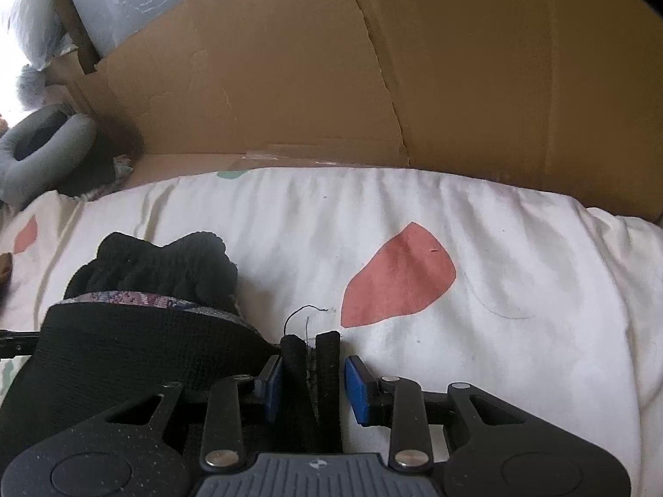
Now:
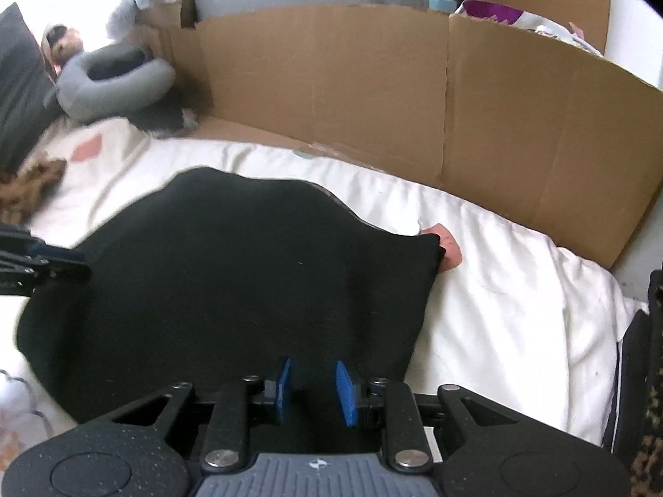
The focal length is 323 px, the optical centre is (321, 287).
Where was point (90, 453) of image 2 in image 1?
on the gripper
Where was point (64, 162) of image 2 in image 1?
[9, 256]
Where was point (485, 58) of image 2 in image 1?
out of view
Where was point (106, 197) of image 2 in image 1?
[47, 284]
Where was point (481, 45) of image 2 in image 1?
out of view
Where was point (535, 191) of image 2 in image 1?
[538, 136]
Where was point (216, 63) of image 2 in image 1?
[129, 98]
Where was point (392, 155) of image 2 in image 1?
[335, 139]
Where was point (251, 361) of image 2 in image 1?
out of view
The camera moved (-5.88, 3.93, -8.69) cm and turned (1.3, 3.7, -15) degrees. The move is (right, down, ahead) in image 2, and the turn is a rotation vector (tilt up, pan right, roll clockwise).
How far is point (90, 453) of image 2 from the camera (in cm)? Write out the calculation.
In image 1: it moves with the camera, so can't triangulate
Estimated depth: about 4.7 cm
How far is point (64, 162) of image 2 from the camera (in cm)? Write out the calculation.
In image 1: (9, 256)
Lens distortion: too large to triangulate
Estimated depth: about 40.1 cm
